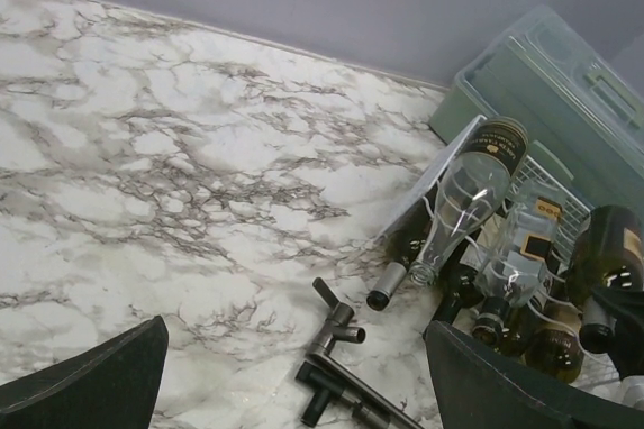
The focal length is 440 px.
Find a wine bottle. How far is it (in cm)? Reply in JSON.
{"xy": [475, 180], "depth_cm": 54.1}
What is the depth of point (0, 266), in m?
0.462
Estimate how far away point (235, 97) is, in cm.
68.3
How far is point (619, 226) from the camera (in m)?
0.530
